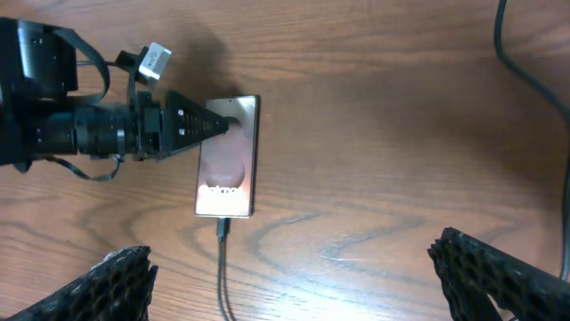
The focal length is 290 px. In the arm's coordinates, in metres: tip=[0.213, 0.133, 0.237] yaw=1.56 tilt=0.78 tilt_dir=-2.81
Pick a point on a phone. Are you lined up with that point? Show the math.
Phone: at (226, 168)
Going straight down, the gripper lands at: (352, 254)
Offset right in the picture: about -0.157 m
Offset up in the picture: about 0.106 m
Picture right, in the arm's axes = (cos(yaw), sin(yaw)) = (cos(1.56), sin(1.56)) = (0.011, 1.000)
Picture up, in the arm's axes = (-sin(yaw), cos(yaw)) = (-1.000, 0.011)
Move = offset right * picture right + offset up * picture up = -0.157 * (0.011, 1.000) + 0.106 * (-1.000, 0.011) = (-0.108, -0.156) m
Goal = tip + move = (0.213, 0.133) + (-0.108, -0.156) = (0.105, -0.023) m
Distance to move = sqrt((-0.108)^2 + (-0.156)^2) = 0.190 m
Lined up (within 0.02 m)? 0.190 >= 0.02, so no
